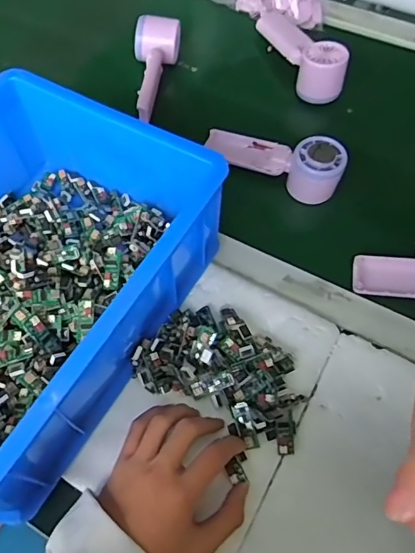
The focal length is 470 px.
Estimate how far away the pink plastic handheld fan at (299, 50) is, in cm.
63.4
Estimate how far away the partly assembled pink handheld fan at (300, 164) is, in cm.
56.2
